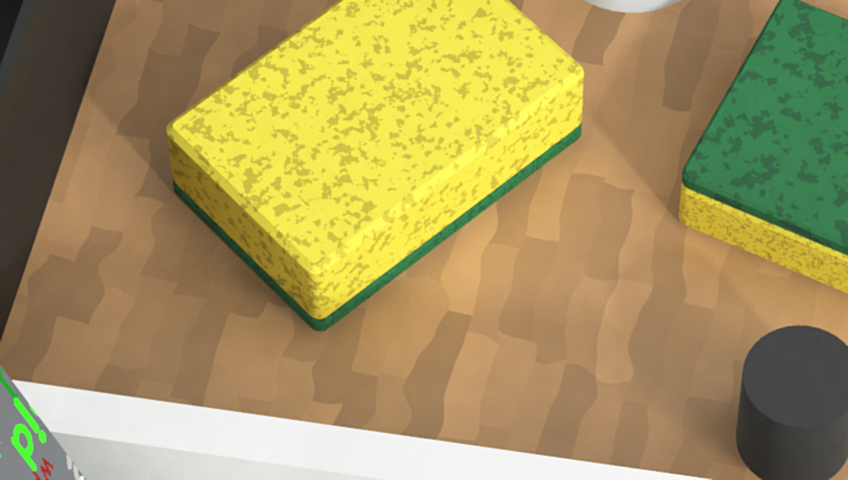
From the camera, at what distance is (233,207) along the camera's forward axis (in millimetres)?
1085

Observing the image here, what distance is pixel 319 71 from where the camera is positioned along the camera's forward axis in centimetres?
110.1

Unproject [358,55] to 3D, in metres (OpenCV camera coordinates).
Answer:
(-0.019, -0.052, 1.103)

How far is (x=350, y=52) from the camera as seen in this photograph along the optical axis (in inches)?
43.46

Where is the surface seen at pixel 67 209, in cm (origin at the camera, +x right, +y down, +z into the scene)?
(-10.2, -0.9, 111.8)

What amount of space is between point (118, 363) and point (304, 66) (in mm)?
99

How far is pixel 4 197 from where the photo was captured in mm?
1068

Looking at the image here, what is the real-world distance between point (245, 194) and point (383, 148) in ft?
0.135

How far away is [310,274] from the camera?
106.8 centimetres

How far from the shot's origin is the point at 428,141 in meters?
1.088

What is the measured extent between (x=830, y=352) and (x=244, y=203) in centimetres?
16.7

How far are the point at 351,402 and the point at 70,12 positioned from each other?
0.137 m

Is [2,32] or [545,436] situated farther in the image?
[2,32]

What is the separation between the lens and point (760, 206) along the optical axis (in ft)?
3.556

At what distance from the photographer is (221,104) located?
3.593ft
